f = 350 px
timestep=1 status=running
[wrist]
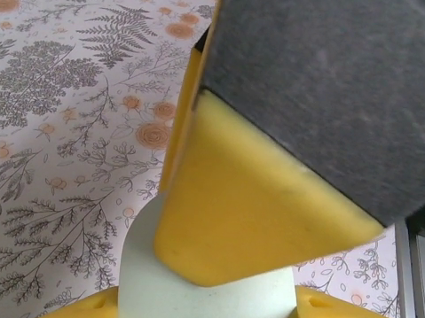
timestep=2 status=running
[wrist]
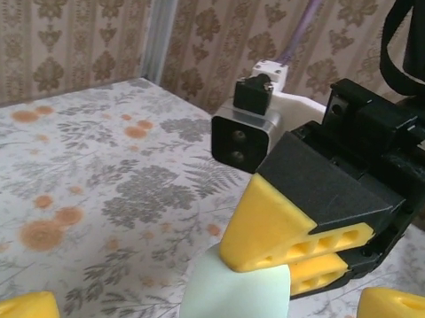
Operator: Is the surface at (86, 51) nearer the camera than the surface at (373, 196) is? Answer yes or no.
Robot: no
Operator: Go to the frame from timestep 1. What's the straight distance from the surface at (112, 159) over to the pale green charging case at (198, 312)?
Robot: I'd say 0.272 metres.
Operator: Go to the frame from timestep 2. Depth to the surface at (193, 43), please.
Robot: Approximately 0.824 metres.
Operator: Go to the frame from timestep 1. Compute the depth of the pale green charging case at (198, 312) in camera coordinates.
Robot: Roughly 0.071 metres.
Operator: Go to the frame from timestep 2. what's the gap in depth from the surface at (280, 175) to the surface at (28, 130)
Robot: 0.381 metres behind.
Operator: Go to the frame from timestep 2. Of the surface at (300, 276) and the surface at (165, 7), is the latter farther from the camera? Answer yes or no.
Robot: yes
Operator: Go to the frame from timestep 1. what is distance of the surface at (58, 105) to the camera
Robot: Estimated at 0.357 metres.
